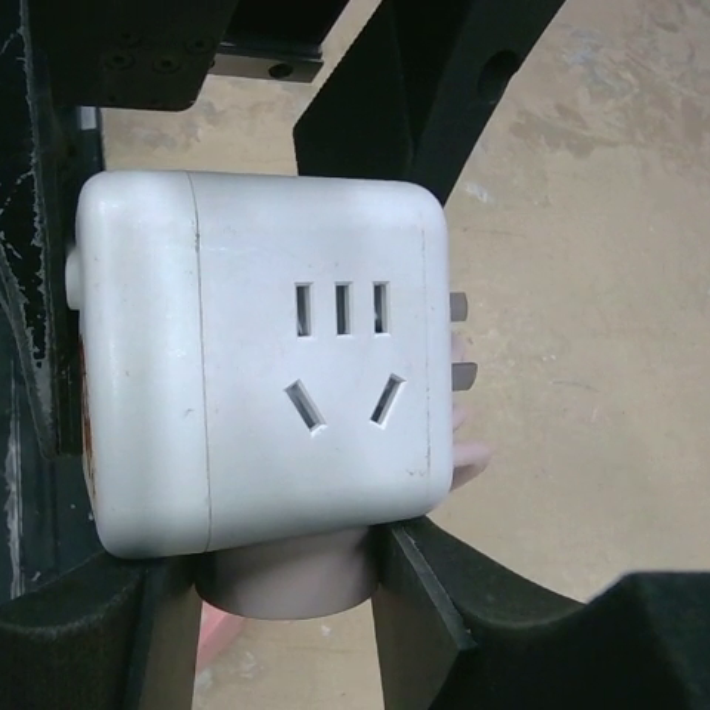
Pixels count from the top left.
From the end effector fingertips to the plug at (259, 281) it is seven centimetres.
